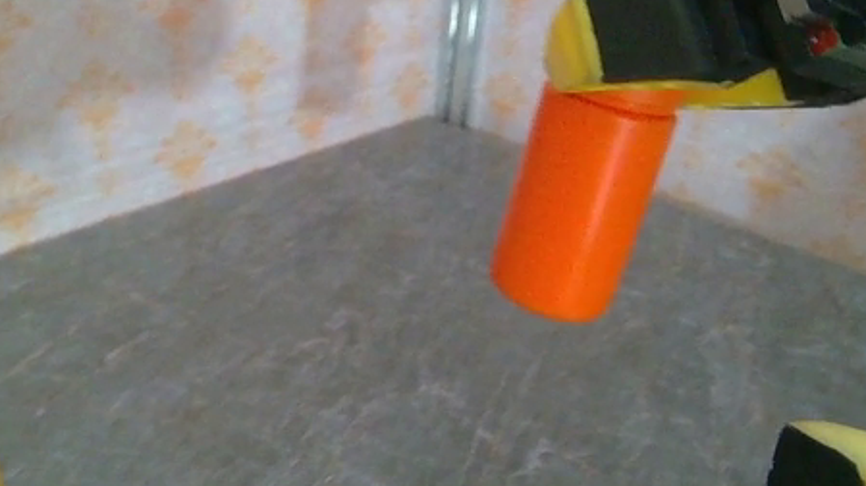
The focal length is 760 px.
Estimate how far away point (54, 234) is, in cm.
56.6
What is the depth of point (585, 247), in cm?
28.7
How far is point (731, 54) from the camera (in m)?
0.22
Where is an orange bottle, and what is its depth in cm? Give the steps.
Location: (596, 145)
Edges: (520, 175), (643, 214)
Size in pixels = sqrt((643 - 520)**2 + (214 - 175)**2) = 129 px
Physical size ~ 4.8 cm
Distance = focal length * physical size / size in pixels = 760 * 4.8 / 129 = 28.3 cm
